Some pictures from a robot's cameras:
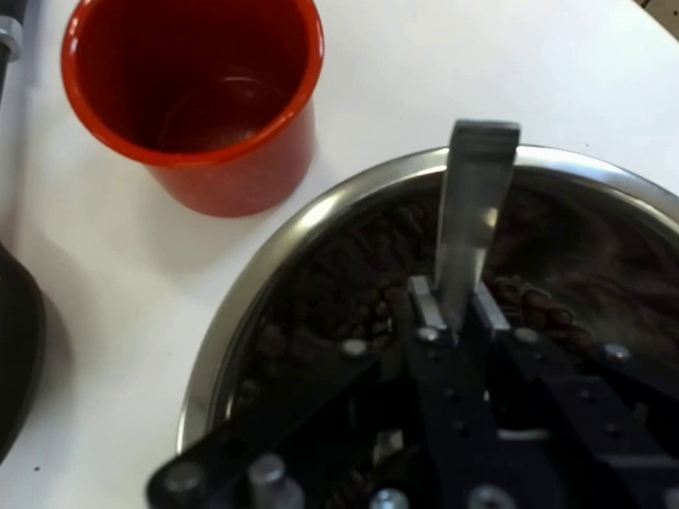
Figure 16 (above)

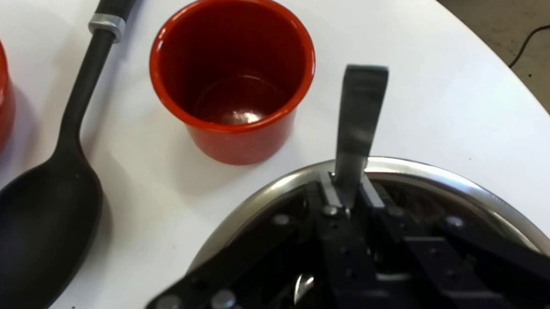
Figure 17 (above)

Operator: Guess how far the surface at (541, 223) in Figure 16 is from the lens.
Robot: 194 millimetres
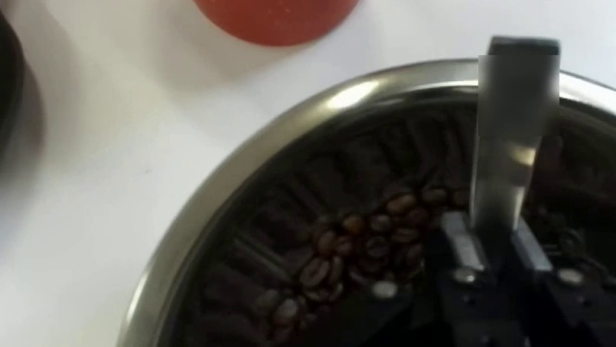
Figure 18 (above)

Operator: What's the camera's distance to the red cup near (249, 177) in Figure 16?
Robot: 199 millimetres
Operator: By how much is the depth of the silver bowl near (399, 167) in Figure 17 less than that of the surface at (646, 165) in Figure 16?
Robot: 60 millimetres
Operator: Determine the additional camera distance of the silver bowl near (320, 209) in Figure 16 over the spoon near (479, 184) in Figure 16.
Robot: 50 millimetres
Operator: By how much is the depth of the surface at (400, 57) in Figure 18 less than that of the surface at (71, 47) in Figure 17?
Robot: 44 millimetres
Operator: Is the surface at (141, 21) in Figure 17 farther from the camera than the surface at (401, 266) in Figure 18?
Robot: yes
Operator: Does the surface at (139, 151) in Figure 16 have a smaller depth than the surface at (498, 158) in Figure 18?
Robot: no
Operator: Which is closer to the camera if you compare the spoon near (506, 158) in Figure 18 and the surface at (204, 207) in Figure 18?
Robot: the spoon near (506, 158) in Figure 18
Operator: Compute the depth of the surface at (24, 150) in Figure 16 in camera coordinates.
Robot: 266 millimetres
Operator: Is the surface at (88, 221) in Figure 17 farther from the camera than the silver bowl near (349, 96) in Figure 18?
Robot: yes
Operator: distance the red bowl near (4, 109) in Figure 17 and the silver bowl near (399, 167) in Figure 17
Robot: 248 millimetres
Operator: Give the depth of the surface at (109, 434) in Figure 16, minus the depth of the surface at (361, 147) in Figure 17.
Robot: 90 millimetres
